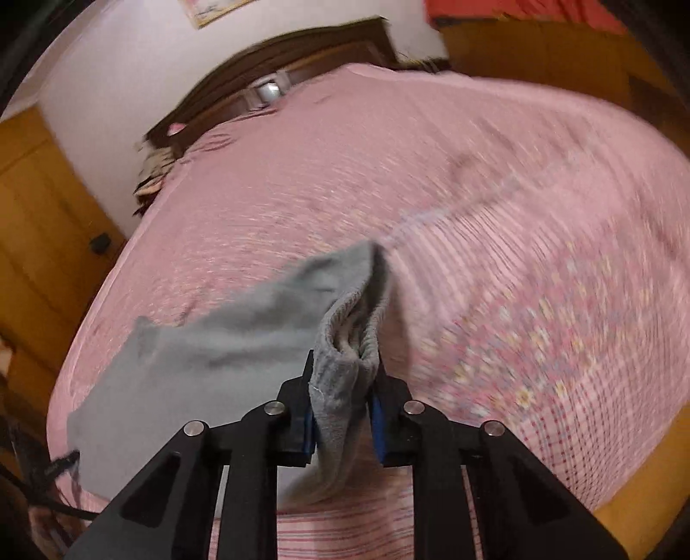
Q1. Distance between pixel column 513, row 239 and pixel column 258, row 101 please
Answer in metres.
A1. 1.998

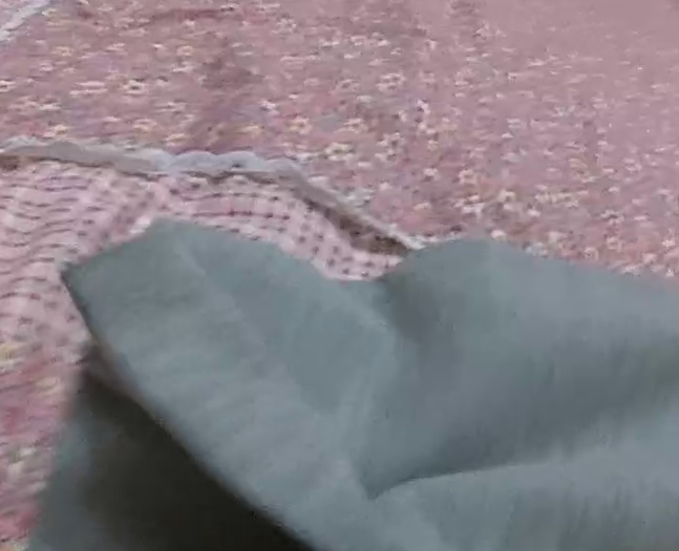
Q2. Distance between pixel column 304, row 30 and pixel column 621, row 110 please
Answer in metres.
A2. 0.194

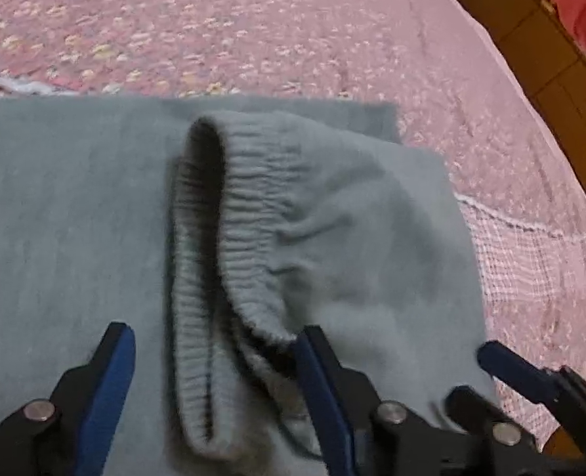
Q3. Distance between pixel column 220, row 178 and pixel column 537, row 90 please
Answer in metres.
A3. 1.957

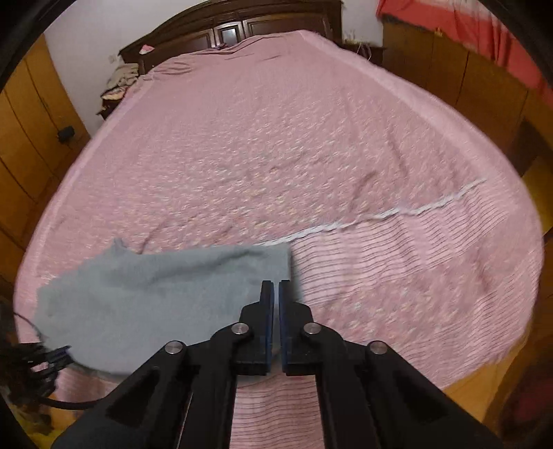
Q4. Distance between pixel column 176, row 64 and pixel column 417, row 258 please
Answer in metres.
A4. 1.739

